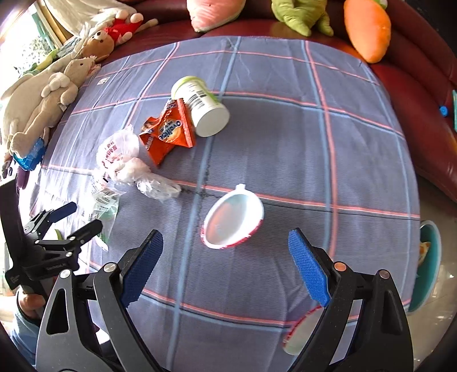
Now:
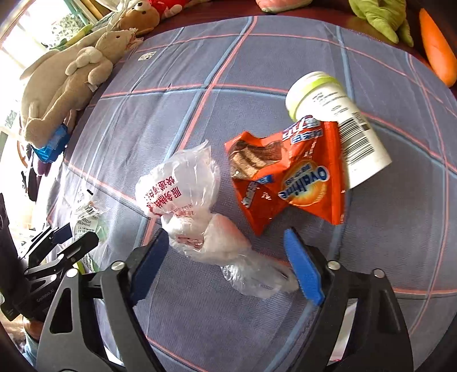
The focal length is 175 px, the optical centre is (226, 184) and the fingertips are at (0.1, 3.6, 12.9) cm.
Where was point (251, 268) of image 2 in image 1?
[152, 183]
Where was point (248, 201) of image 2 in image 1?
[148, 146]
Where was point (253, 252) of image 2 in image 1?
[151, 173]
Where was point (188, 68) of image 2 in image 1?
[129, 88]
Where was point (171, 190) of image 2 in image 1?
[112, 147]
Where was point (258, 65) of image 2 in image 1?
[171, 79]
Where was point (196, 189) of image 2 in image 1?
[124, 146]
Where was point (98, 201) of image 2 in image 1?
[73, 180]
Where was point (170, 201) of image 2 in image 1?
[112, 152]
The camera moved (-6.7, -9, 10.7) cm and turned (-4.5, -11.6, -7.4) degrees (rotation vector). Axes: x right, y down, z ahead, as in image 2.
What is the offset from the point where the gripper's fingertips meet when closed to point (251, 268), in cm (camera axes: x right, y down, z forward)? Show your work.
In image 1: (152, 183)
Lens distortion: too large to triangulate
Estimated depth ≈ 11.0 cm
Right of the camera ≈ 1.8 cm
Down from the camera ≈ 5.8 cm
From the fingertips = (right, down, depth) − fingertips = (1.8, 5.8, 11.0) − (0.1, 3.6, 12.9) = (1.7, 2.2, -1.9) cm
Between the fingers? maybe
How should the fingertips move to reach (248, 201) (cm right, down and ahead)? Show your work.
In image 1: (148, 146)
Lens distortion: too large to triangulate
Estimated depth ≈ 12.0 cm
Right of the camera = (x − centre x) × depth ÷ focal length = (248 − 226) × 12.0 ÷ 175 = 1.5 cm
Down from the camera = (y − centre y) × depth ÷ focal length = (201 − 184) × 12.0 ÷ 175 = 1.2 cm
From the fingertips = (right, down, depth) − fingertips = (1.5, 1.2, 12.0) − (0.1, 3.6, 12.9) = (1.4, -2.4, -0.9) cm
Between the fingers? no
